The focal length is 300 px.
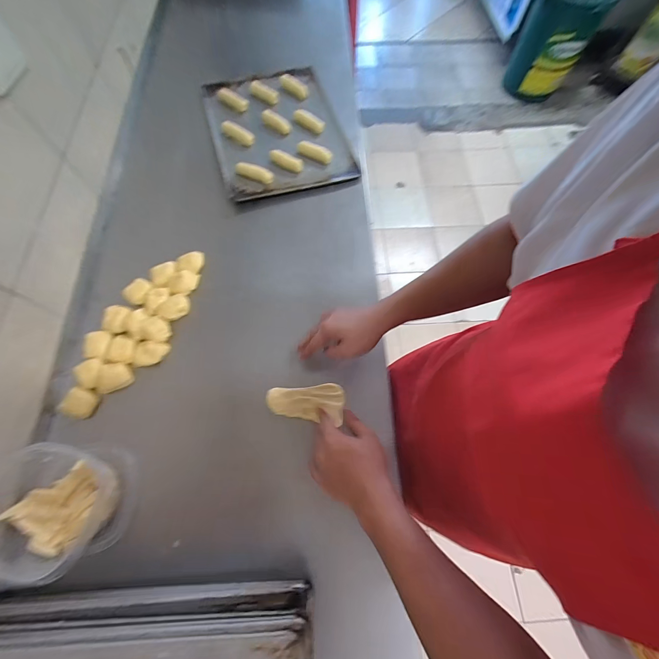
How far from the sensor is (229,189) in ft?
2.39

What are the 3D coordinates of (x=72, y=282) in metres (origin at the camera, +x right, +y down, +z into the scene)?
(-0.517, -0.095, 0.604)

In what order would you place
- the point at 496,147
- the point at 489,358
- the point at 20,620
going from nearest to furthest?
the point at 489,358
the point at 20,620
the point at 496,147

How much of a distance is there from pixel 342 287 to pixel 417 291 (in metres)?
0.25

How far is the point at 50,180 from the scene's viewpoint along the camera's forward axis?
57.4 centimetres

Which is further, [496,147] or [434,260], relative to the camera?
[496,147]

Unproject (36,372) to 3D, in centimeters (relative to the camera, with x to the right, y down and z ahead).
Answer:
(-50.6, 7.5, 51.9)

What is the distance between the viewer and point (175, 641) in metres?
0.31

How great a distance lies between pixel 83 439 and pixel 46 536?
13.9 cm

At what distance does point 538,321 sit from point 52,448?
63.1cm

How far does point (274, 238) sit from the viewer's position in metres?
0.69

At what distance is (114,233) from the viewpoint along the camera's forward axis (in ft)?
2.17

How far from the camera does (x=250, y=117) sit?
0.84m

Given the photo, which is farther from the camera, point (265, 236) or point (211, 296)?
point (265, 236)

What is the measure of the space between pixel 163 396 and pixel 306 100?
906 mm

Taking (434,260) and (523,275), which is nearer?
(523,275)

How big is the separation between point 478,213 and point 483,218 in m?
0.05

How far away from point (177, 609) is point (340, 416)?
32.3cm

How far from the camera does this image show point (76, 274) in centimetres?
61.3

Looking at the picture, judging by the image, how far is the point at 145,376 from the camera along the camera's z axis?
0.57 m

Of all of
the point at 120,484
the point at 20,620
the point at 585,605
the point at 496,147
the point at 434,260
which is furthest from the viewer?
the point at 496,147

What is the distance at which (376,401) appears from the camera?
764 millimetres

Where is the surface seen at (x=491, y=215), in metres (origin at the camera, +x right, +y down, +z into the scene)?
(1.016, -0.713, 1.881)
